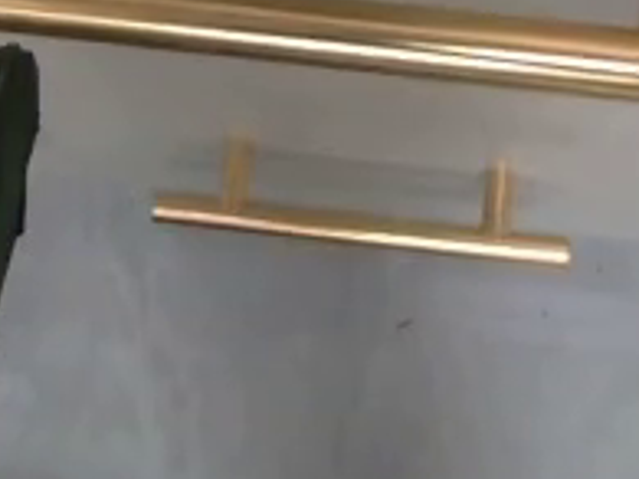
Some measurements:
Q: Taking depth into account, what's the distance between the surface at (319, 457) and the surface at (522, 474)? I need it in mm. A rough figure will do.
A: around 104 millimeters
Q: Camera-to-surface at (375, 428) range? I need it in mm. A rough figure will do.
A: around 570 millimeters
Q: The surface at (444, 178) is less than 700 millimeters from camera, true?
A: yes
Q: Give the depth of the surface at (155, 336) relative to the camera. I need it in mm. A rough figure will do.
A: around 583 millimeters
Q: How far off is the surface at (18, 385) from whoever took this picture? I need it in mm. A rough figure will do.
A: around 584 millimeters
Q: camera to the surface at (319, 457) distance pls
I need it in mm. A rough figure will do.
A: around 569 millimeters
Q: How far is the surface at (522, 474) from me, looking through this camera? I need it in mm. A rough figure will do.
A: around 562 millimeters
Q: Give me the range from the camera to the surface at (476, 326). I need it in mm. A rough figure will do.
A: around 576 millimeters
